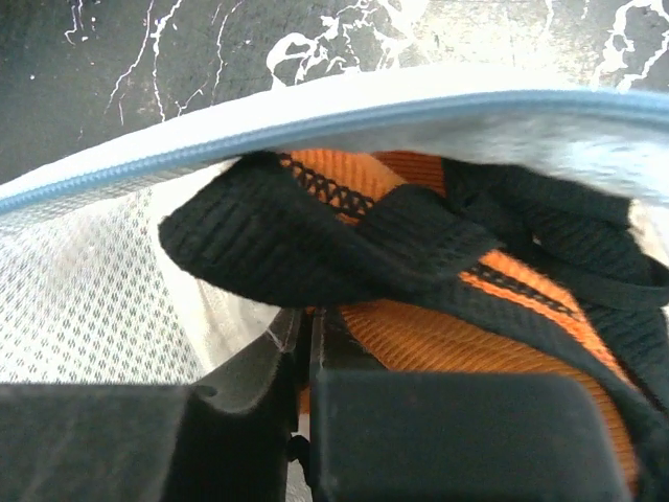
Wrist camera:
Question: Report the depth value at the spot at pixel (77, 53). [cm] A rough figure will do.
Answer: About 20cm.

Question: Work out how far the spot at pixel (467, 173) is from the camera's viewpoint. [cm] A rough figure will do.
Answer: About 9cm.

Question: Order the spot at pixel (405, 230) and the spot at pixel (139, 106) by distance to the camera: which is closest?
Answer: The spot at pixel (405, 230).

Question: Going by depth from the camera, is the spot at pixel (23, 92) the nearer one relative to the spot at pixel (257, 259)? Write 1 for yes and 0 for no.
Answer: 0

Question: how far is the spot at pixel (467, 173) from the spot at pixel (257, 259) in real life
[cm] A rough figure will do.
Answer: About 4cm.

